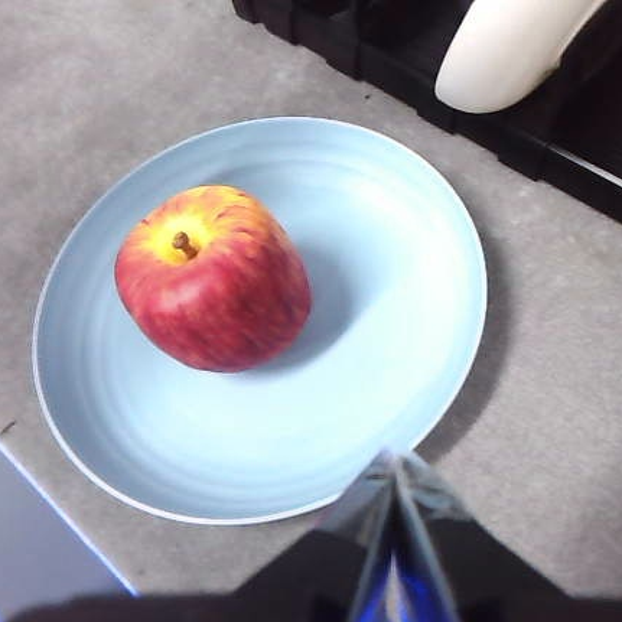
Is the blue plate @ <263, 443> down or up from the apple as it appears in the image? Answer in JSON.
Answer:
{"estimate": "down"}
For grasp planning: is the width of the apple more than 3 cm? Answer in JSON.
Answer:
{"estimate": true}
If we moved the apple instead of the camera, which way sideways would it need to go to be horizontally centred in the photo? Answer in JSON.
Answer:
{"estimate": "right"}
